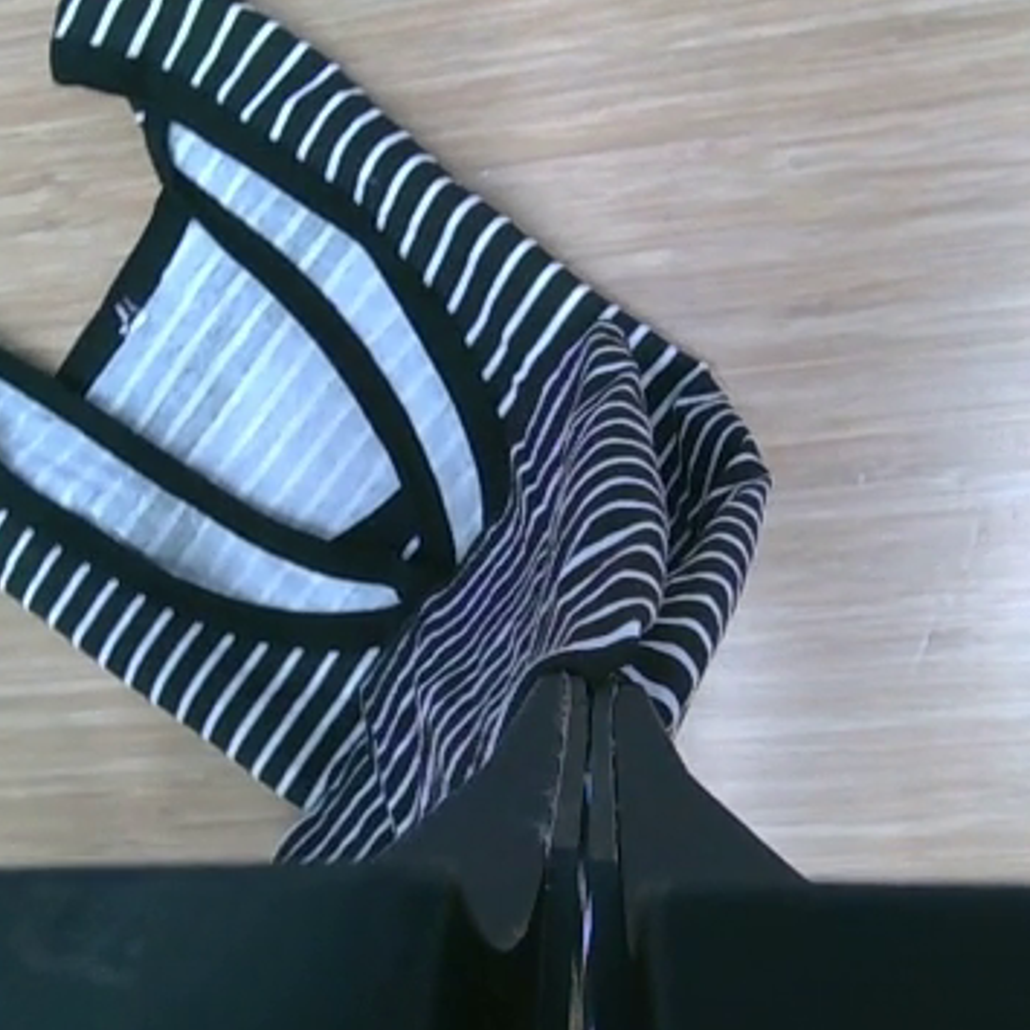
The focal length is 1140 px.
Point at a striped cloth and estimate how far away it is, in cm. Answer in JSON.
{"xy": [352, 471], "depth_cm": 33.3}
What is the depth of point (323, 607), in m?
0.338
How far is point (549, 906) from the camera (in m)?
0.075
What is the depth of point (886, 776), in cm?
33.4
